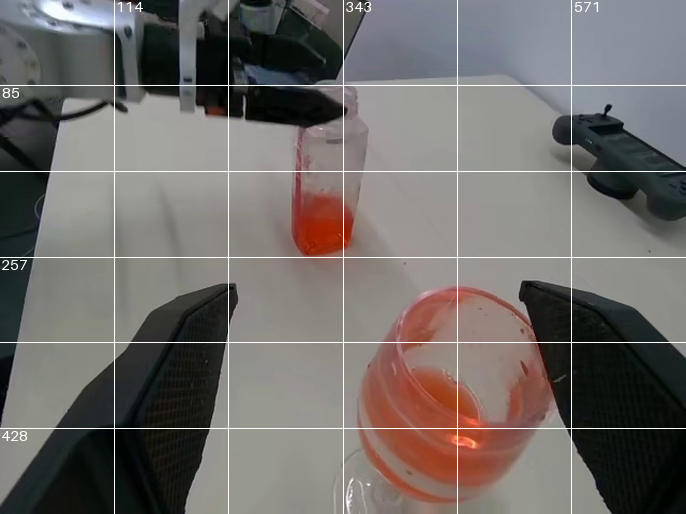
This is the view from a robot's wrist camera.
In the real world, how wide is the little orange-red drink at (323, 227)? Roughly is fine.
6 cm
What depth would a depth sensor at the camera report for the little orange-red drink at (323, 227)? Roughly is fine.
39 cm
